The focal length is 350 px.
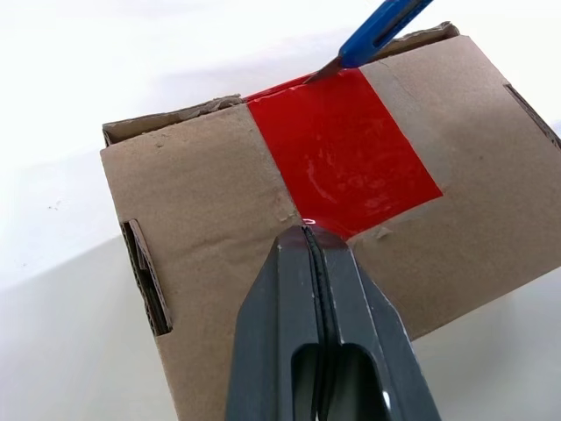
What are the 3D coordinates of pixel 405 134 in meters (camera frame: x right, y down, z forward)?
(0.045, -0.028, 0.124)

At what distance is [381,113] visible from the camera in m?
0.13

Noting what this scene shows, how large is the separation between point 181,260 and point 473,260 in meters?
0.09

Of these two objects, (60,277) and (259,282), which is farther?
(60,277)

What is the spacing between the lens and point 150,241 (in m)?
0.10

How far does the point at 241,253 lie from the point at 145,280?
0.03 meters

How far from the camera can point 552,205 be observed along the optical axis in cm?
11.4

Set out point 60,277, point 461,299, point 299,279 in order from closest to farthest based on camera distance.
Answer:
point 299,279 → point 461,299 → point 60,277

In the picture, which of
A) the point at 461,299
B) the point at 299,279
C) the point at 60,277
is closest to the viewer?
the point at 299,279

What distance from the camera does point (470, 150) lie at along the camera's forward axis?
0.12 metres

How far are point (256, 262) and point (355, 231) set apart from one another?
0.03 m

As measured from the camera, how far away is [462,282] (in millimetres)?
102

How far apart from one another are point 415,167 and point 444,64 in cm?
5.3

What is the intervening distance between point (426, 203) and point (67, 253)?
0.481 ft

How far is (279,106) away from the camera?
128 mm

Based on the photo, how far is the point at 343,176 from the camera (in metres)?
0.12

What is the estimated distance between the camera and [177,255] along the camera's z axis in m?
0.10

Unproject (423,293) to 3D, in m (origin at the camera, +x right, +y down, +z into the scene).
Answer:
(0.042, 0.024, 0.101)

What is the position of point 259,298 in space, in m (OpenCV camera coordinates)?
(-0.004, 0.017, 0.067)

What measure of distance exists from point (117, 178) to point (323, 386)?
9.1cm

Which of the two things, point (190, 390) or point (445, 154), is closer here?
point (190, 390)

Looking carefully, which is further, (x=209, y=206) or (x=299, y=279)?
(x=209, y=206)

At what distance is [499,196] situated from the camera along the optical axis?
11.5cm
